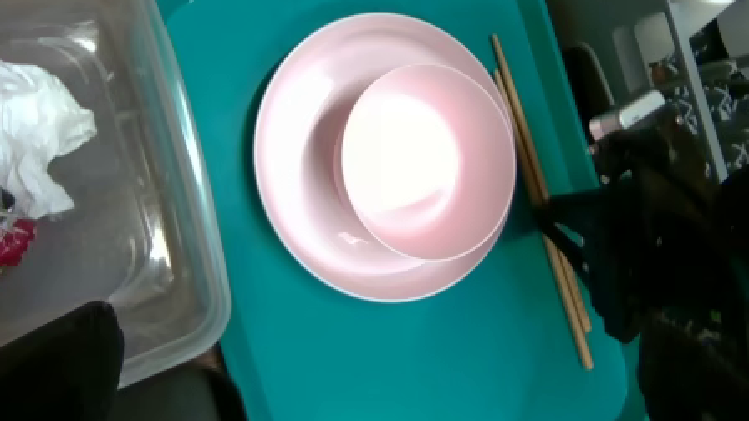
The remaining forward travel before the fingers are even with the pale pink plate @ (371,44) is 0.284 m.
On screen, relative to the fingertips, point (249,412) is lower.
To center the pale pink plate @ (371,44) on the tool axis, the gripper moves 0.008 m to the left and 0.030 m down.
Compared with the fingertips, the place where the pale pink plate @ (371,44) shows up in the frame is higher.
